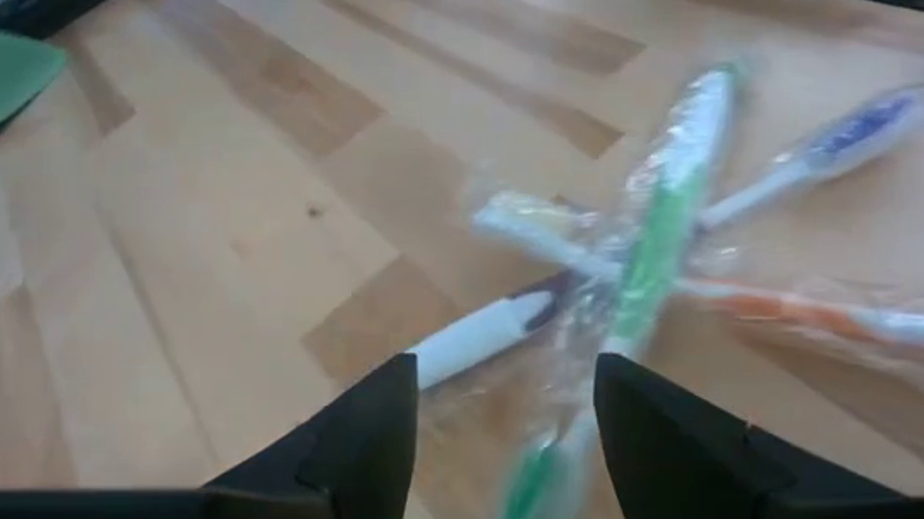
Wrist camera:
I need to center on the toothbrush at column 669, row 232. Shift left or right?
Right.
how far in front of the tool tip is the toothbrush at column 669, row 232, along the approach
54 millimeters.
